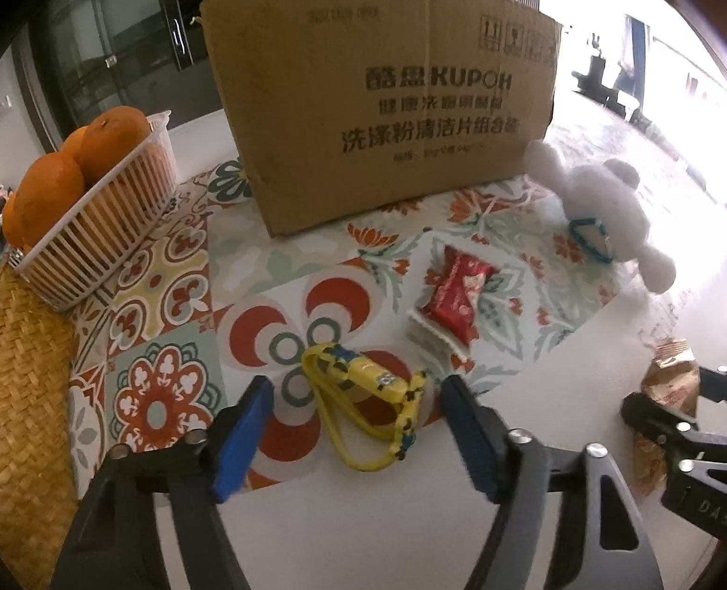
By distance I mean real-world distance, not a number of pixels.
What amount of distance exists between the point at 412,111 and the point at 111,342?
0.240 m

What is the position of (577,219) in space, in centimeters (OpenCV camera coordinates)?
(15.0, -5.4, 15.7)

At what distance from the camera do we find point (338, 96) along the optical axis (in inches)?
4.56

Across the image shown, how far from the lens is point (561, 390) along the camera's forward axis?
0.114m

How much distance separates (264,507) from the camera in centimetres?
9.2

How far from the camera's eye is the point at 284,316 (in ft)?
0.480

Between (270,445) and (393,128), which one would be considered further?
(393,128)

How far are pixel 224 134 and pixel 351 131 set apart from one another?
0.293 meters

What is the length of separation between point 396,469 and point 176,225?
0.238 metres

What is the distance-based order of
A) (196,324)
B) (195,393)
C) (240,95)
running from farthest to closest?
1. (196,324)
2. (195,393)
3. (240,95)

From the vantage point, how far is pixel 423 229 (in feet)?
0.584

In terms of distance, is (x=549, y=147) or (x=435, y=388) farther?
(x=549, y=147)

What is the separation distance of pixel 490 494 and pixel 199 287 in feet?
0.597

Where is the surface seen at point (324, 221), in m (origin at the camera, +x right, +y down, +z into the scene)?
(-0.024, -0.046, 0.176)

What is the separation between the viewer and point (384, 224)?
0.183m

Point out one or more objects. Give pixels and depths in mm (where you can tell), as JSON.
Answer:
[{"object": "orange basket", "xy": [101, 230]}, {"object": "cardboard box", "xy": [383, 108], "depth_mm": 129}]

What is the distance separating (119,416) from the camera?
0.112 m

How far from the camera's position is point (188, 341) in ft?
0.458
